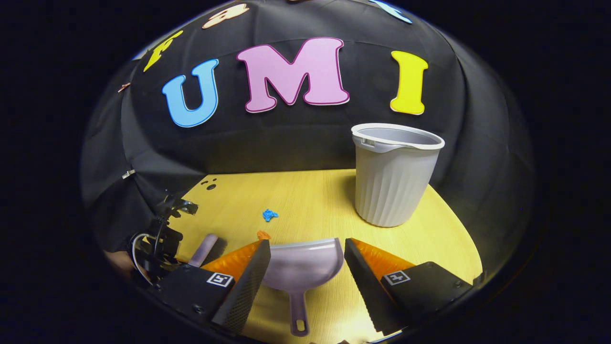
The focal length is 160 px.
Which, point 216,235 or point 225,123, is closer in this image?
point 216,235

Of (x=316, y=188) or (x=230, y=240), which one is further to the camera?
(x=316, y=188)

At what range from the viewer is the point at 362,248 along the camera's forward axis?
0.378 feet

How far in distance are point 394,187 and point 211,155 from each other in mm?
694

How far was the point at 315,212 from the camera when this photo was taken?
0.419 m

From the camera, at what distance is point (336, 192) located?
1.637ft

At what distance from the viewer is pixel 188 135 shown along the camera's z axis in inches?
19.97

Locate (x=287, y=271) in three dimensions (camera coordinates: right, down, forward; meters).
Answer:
(-0.038, 0.218, 0.250)

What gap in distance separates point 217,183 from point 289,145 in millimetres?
374

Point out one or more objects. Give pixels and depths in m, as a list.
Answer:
- blue scrap (269, 215): 0.400 m
- dustpan (304, 270): 0.252 m
- worktop (310, 200): 0.469 m
- orange scrap (263, 235): 0.337 m

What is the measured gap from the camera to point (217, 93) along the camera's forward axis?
41.2cm

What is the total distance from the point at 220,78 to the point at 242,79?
0.306 feet

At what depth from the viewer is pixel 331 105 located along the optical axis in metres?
0.466

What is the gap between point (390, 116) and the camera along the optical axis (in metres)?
0.472

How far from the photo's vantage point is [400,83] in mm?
380

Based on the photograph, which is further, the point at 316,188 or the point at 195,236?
the point at 316,188

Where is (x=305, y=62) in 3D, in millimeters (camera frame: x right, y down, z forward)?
(-2, -414, 365)

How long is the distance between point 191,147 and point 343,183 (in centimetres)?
69.2
